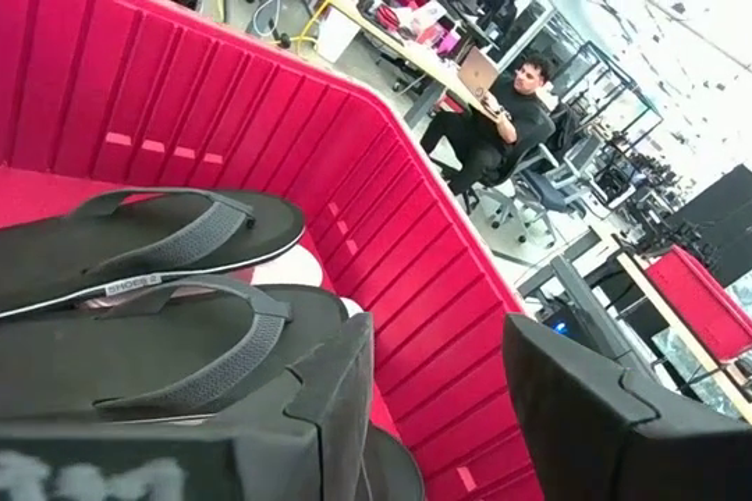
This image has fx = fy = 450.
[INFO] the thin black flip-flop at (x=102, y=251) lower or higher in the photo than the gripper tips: higher
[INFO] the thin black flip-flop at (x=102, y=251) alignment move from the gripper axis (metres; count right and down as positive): -0.24, 0.07
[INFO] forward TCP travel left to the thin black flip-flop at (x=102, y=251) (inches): 9
